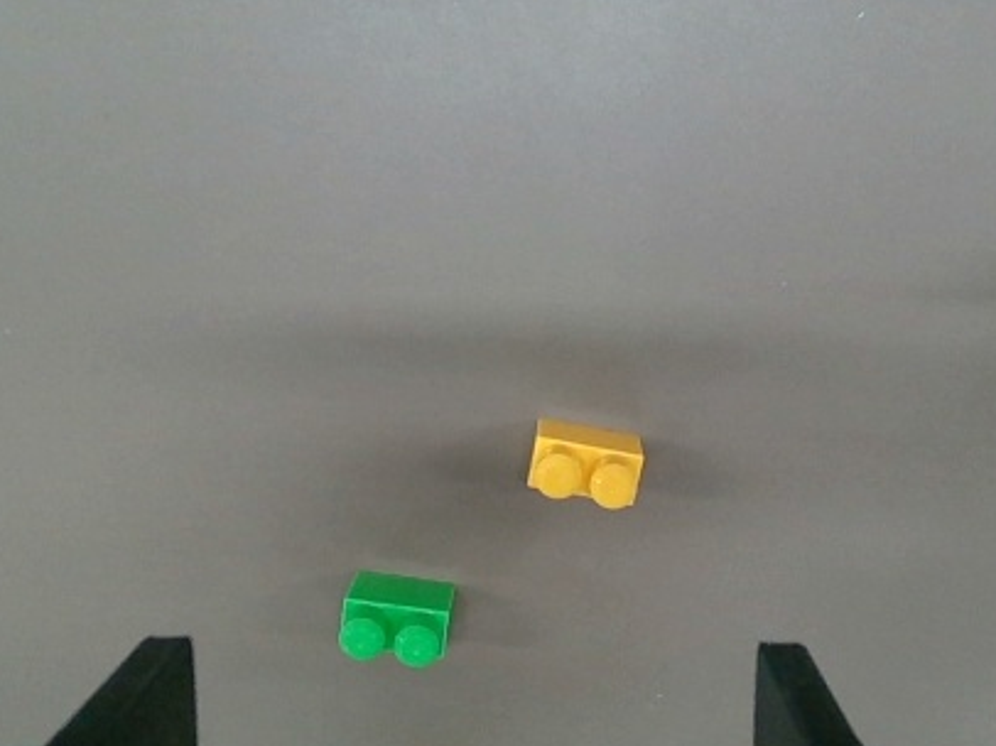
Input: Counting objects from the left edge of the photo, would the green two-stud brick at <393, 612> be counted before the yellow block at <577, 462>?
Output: yes
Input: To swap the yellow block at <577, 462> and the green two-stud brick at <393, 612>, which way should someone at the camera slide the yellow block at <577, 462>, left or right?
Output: left
